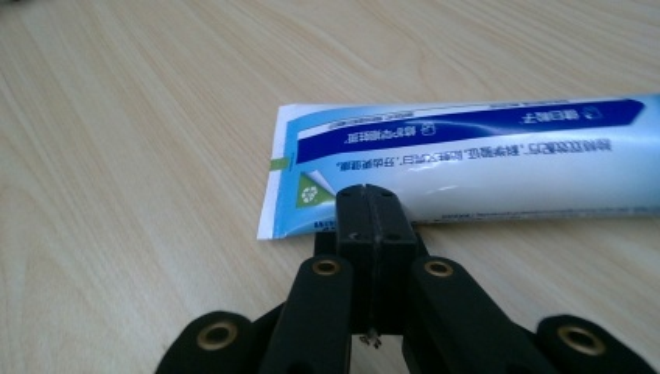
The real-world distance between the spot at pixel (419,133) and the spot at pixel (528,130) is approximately 1.3 inches.
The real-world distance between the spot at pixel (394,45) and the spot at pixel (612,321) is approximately 5.6 inches.
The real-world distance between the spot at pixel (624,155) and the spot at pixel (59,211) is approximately 7.9 inches.
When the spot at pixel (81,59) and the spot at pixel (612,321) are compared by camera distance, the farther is the spot at pixel (81,59).
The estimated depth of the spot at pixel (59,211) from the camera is 5.4 inches.
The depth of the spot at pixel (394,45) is 6.7 inches.
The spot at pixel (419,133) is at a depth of 4.6 inches.
